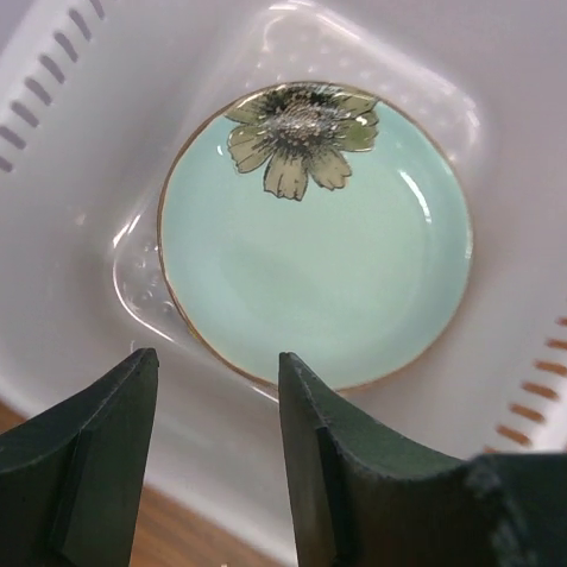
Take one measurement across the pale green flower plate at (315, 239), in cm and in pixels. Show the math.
Actual span ~ 19.9 cm
Edge pixels: (159, 235), (471, 235)
Span in the image = 471 - 159 = 312 px
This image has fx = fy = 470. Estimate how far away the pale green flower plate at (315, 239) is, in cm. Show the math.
Distance = focal length * actual span / span in the image = 470 * 19.9 / 312 = 30.0 cm
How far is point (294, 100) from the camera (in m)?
0.30
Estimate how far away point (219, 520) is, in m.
0.20
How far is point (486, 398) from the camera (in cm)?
22.9
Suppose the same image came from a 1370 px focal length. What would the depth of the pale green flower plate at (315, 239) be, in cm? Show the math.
Distance = focal length * actual span / span in the image = 1370 * 19.9 / 312 = 87.4 cm
